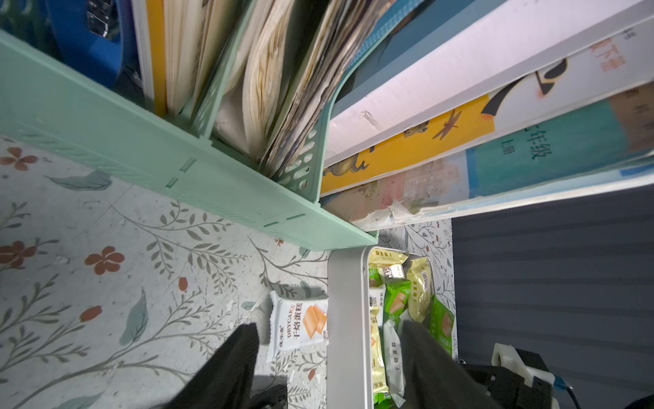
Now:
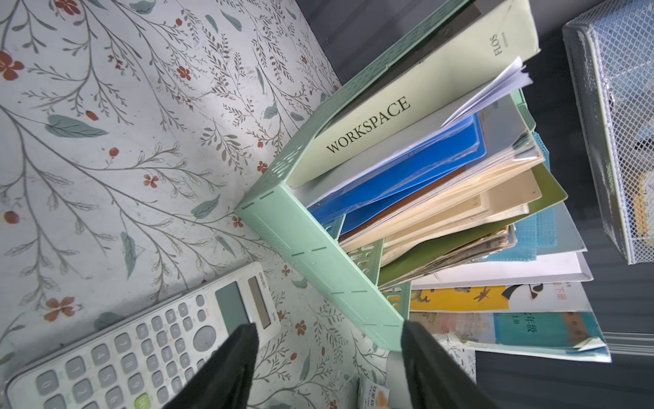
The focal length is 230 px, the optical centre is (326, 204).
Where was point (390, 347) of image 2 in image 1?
[323, 247]
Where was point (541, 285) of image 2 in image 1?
[562, 63]
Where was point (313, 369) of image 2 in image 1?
[159, 318]
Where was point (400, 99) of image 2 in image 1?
out of view
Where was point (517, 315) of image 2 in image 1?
[512, 138]
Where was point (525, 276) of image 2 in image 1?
[530, 57]
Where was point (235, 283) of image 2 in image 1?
out of view
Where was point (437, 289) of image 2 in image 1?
[379, 145]
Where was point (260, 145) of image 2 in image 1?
out of view
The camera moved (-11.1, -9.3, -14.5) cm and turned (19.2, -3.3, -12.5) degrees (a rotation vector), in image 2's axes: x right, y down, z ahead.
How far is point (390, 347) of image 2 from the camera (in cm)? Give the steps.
Same point in image 1: (323, 247)
Lens distortion: small, but non-square pixels can throw off triangulation
Depth ≈ 36.9 cm
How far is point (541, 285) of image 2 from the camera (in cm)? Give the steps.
Same point in image 1: (562, 63)
Lens distortion: small, but non-square pixels can throw off triangulation
Depth ≈ 28.3 cm
